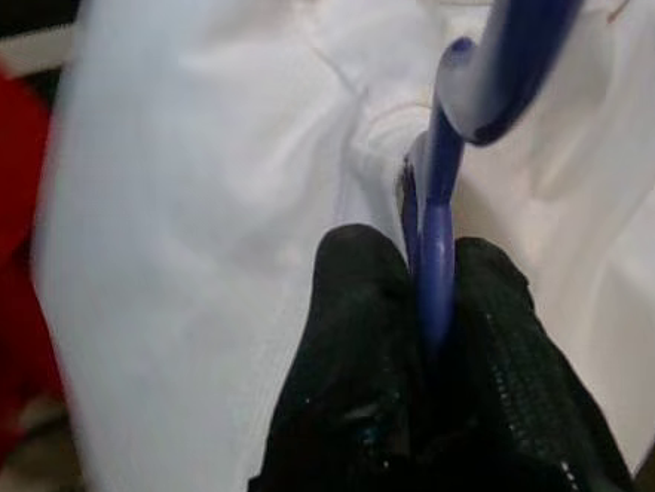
* **farther one between pixel (400,161) and pixel (364,385):** Pixel (400,161).
* **farther from camera (pixel (288,63) vs pixel (441,110)):** Pixel (288,63).
* **pixel (380,278) or pixel (193,353) in front:** Pixel (380,278).
* **pixel (248,219) z-depth:** 146 mm.
* **pixel (400,161) ↔ pixel (248,219) distance:** 57 mm.
